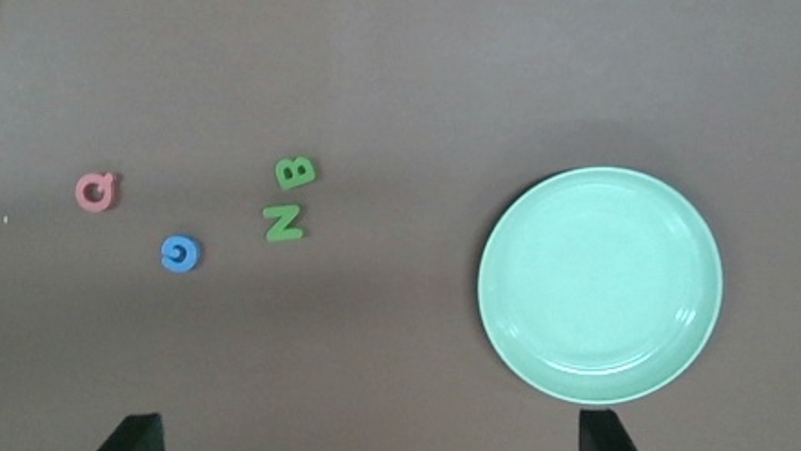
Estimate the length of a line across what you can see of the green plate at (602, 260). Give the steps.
Physical size ≈ 19.8 cm
Opposite edges: (478, 286), (721, 286)
Apparent size = 721 − 478 = 243 px
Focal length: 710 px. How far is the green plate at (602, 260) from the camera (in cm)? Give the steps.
Distance from the camera = focal length × physical size ÷ apparent size = 710 × 19.8 ÷ 243 = 57.9 cm
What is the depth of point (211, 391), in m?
0.619
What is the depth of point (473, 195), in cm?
59.6
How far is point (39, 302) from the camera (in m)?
0.618
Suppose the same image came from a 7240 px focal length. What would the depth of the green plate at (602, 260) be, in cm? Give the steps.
Distance from the camera = focal length × physical size ÷ apparent size = 7240 × 19.8 ÷ 243 = 589.9 cm
